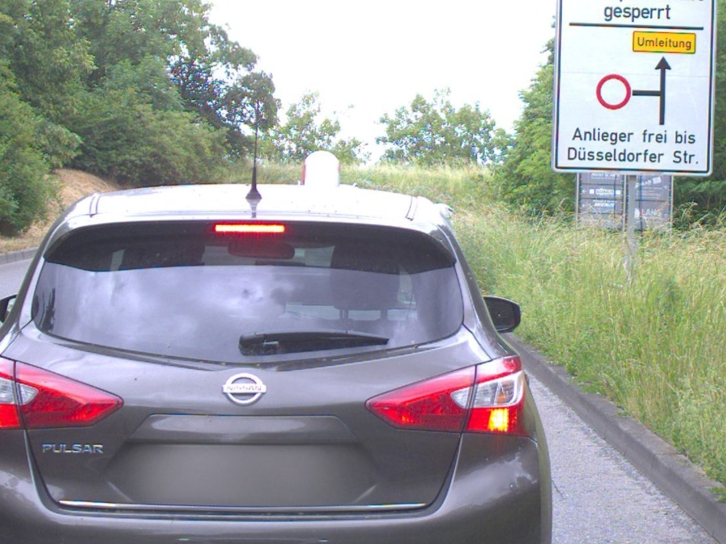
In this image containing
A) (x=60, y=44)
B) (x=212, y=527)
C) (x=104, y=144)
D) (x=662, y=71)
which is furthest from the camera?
(x=104, y=144)

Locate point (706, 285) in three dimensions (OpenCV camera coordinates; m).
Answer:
(2.44, 0.10, 16.05)

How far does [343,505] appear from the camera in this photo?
599cm

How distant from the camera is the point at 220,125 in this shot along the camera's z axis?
74042mm

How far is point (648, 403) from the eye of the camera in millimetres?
14122

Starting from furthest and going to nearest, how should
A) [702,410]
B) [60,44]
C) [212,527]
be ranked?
[60,44] > [702,410] > [212,527]

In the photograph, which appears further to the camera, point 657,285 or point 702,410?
point 657,285

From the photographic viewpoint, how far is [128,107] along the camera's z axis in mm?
71617

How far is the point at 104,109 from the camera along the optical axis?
72.0m

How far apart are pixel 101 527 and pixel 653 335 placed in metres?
8.70

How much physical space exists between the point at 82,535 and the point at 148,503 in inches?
7.6

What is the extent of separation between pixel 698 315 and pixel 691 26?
764 centimetres

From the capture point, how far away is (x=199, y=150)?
7251cm

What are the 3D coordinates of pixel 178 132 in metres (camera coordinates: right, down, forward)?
(-5.94, -4.47, 72.62)

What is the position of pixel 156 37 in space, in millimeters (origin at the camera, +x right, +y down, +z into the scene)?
(-6935, -7826, 75977)

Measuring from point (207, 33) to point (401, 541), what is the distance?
74539mm

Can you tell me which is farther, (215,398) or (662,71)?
(662,71)

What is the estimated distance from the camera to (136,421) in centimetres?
605

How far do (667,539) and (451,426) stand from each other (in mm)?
4219

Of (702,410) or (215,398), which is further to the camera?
(702,410)

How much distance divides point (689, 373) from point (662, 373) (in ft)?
2.41

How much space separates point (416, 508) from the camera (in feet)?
20.0

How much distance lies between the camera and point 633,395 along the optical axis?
14.5 metres
